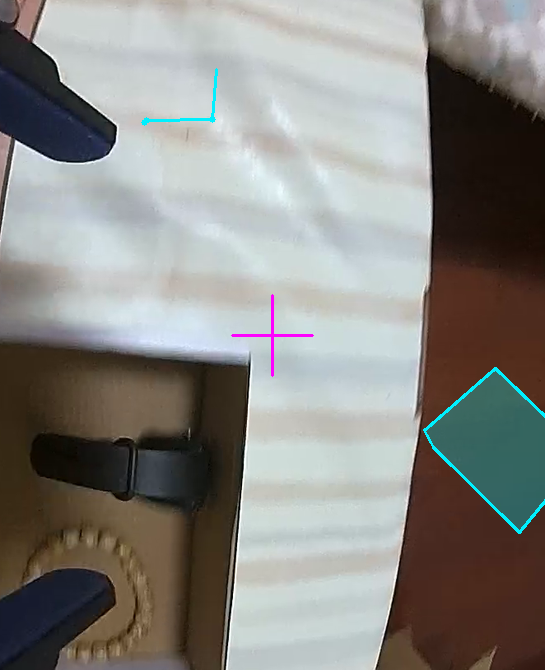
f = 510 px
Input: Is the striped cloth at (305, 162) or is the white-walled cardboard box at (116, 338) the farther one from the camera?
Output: striped cloth
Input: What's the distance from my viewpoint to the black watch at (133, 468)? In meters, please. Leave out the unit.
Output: 0.181
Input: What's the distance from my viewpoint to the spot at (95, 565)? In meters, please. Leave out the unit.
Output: 0.217
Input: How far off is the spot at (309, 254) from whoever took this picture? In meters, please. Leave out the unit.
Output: 0.253
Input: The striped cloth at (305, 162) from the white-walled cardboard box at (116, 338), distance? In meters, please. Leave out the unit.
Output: 0.148
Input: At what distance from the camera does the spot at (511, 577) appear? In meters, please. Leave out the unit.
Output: 0.897
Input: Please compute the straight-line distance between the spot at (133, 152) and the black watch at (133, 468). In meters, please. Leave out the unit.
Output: 0.145
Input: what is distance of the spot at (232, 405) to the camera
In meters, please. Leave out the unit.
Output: 0.187
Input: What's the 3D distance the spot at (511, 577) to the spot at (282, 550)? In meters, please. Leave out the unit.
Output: 0.911
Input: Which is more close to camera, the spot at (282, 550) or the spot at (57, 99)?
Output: spot at (57, 99)
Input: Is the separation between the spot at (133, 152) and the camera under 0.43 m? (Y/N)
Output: Y
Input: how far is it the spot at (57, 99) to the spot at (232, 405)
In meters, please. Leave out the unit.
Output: 0.130
